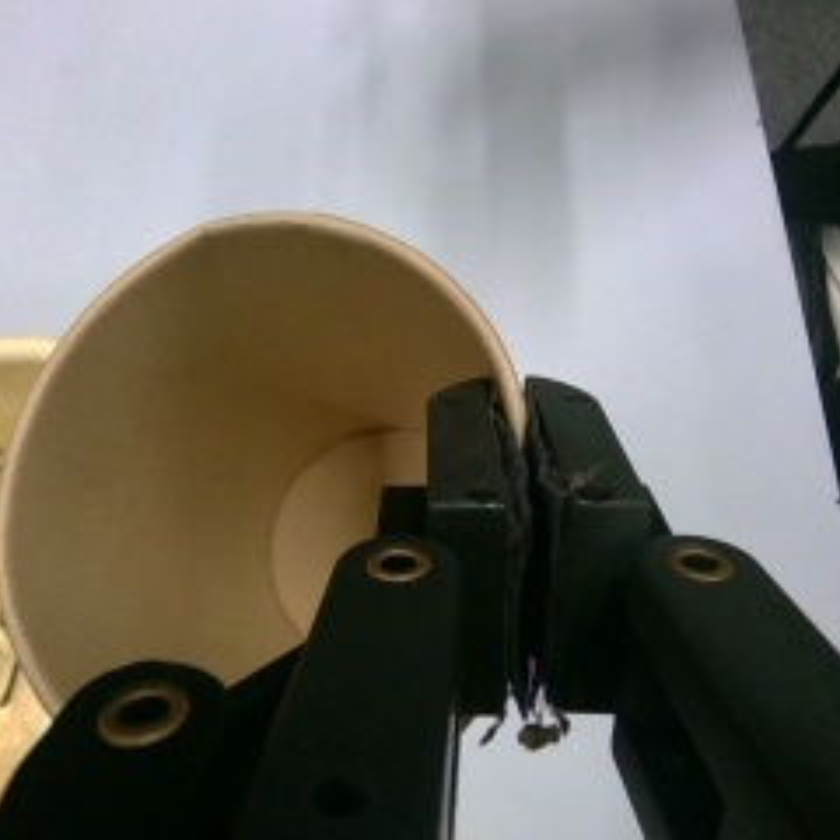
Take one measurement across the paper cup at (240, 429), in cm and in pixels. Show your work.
True size ≈ 8.4 cm
Endpoints: (18, 645), (420, 256)
Size in pixels = sqrt((420 - 18)^2 + (645 - 256)^2) = 559 px
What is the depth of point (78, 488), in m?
0.143
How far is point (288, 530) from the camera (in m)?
0.203
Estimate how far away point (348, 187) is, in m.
0.415
